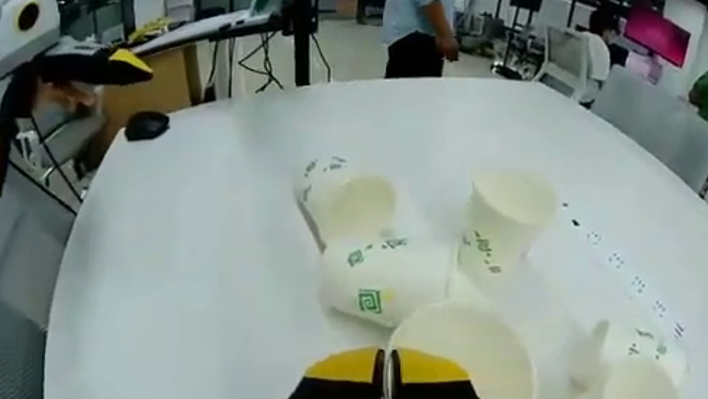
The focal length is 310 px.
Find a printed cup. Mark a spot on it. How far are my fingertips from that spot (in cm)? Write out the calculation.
Where the fingertips would meet: pixel (409, 326), depth ≈ 12.8 cm
Printed cup: pixel (377, 280), depth ≈ 18.1 cm
Forward = object depth - fingertip depth = 18.1 - 12.8 = 5.3 cm
Right of the fingertips ≈ -1.5 cm
Down from the fingertips ≈ -0.8 cm
Total distance = √(forward² + right² + down²) = √(5.3² + (-1.5)² + (-0.8)²) = 5.6 cm
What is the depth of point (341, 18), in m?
5.426
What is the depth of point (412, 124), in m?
0.488
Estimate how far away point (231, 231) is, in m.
0.268
